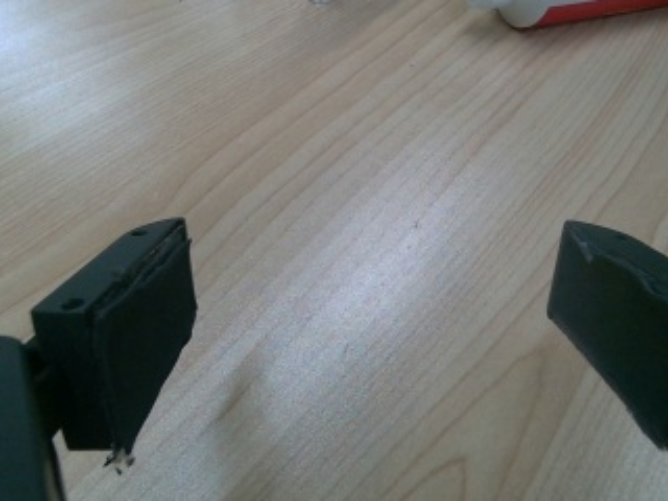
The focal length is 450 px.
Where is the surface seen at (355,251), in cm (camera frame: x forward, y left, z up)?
(15.0, -0.7, 0.0)

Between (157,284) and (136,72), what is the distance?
14.8 cm

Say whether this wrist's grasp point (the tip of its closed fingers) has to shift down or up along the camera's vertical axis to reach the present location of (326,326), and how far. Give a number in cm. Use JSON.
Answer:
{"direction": "down", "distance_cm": 2.1}

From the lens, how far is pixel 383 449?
0.390 feet

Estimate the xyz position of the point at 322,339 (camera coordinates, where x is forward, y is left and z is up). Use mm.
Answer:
(134, 3, -26)

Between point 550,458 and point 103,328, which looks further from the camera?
point 550,458

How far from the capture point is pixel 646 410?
7.4cm

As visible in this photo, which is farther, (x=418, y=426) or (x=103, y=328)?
(x=418, y=426)

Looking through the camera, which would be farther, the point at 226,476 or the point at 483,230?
the point at 483,230

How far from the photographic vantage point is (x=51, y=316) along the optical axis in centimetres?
6.7

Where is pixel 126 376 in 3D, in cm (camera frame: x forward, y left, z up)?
(7.5, 3.4, -2.1)

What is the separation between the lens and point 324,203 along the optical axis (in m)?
0.160

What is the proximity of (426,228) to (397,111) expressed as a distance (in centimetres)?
5.7

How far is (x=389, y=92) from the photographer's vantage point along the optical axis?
0.189m

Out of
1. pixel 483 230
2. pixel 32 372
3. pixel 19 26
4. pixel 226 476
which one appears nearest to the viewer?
pixel 32 372

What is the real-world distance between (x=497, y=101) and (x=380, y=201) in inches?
2.88

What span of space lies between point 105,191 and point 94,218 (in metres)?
0.012

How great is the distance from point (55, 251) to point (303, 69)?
120 millimetres

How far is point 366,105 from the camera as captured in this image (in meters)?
0.185

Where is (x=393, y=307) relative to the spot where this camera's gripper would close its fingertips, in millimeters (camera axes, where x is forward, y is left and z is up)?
(28, -6, -16)

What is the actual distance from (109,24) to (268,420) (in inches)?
7.80

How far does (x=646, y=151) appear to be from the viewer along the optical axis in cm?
17.2

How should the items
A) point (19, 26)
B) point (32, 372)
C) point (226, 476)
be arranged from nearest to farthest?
point (32, 372)
point (226, 476)
point (19, 26)

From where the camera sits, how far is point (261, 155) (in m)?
0.171

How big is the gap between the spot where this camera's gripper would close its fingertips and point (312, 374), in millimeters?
42

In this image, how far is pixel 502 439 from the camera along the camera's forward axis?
119 millimetres

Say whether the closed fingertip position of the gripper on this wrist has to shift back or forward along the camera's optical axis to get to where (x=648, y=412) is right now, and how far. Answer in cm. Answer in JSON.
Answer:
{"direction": "back", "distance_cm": 3.8}
